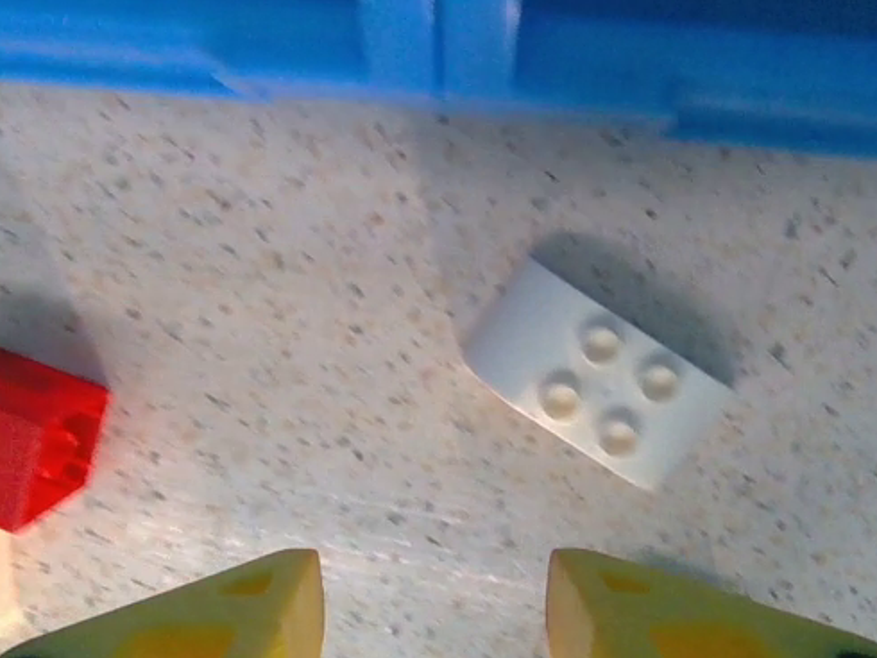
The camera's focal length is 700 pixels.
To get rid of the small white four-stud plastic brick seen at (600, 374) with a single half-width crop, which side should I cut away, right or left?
right
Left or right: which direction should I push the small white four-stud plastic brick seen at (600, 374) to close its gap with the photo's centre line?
left
